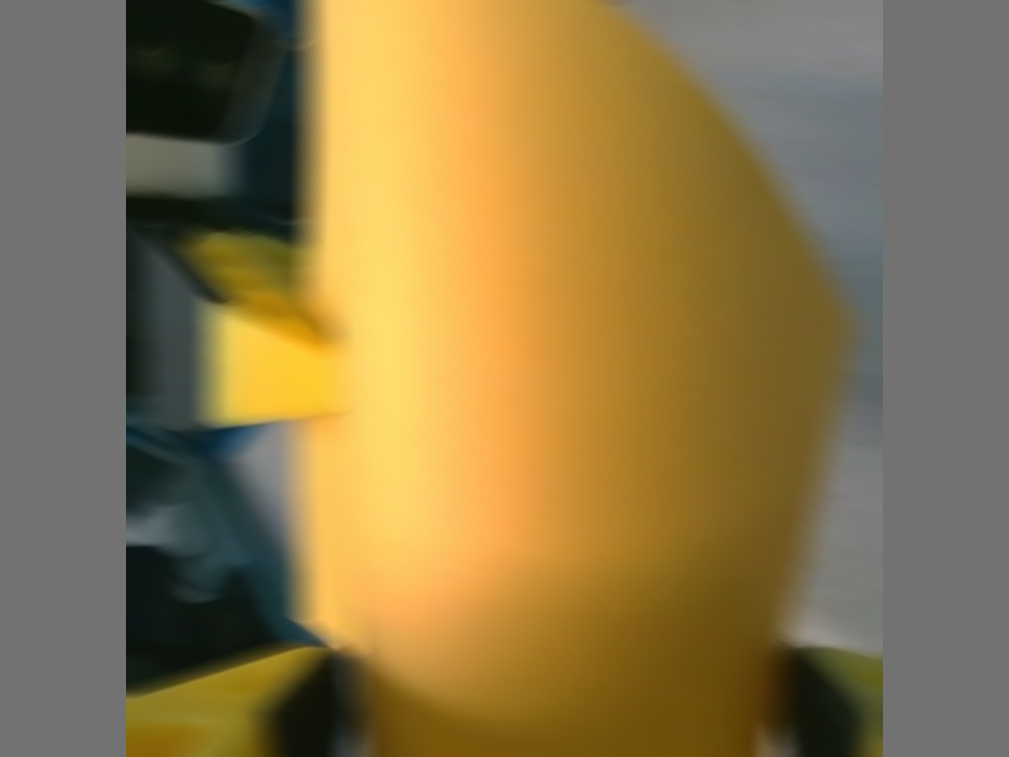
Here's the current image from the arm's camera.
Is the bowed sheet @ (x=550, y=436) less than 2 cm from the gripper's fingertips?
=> No
